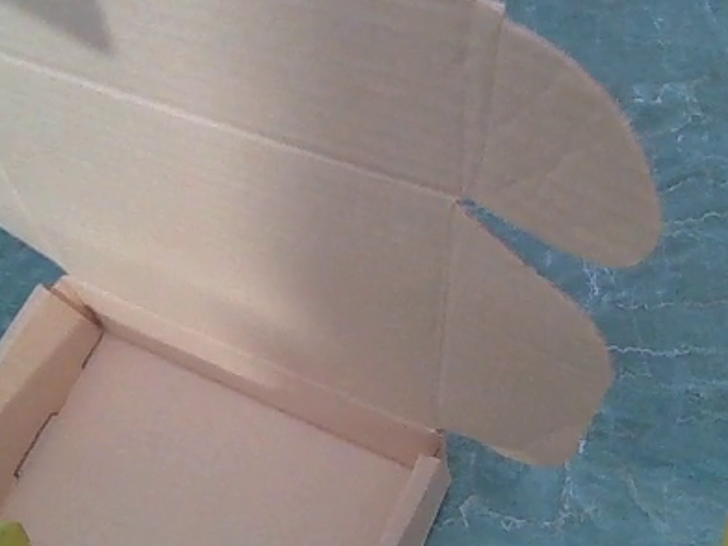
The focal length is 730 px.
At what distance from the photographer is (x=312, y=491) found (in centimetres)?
24.9

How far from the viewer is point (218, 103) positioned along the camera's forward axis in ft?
0.454

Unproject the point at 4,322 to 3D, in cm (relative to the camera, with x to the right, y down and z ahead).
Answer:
(-14.7, 2.0, 29.7)

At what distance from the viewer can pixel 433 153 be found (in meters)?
0.122

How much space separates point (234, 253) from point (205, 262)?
0.048 ft

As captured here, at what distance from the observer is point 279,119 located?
133 mm

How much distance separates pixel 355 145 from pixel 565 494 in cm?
16.2

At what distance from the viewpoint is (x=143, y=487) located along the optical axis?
0.847 ft

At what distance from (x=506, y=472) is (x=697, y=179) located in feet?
0.451

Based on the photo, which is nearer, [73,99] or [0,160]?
[73,99]

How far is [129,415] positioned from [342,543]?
0.093 meters

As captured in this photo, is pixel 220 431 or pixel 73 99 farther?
pixel 220 431

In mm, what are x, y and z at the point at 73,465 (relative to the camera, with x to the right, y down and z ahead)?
(-106, 70, 265)

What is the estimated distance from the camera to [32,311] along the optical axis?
250 millimetres

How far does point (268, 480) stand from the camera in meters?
0.253

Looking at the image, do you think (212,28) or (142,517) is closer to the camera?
(212,28)

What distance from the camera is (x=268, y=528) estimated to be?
247 mm

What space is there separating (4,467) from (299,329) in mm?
138

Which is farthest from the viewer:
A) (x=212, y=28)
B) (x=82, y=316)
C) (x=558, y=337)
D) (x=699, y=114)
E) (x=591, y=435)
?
(x=699, y=114)

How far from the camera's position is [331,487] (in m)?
0.249

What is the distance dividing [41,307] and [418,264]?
16.2 cm

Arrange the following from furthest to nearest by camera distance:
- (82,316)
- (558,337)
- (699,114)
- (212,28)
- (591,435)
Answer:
(699,114)
(82,316)
(591,435)
(558,337)
(212,28)

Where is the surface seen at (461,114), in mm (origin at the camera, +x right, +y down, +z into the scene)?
(15, -25, 113)
